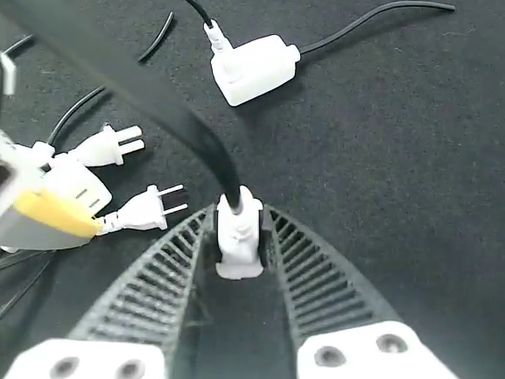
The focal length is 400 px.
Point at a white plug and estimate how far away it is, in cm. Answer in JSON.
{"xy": [238, 229], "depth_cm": 12.1}
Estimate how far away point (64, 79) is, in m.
0.267
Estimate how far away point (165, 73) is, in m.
0.266
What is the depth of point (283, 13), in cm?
28.6
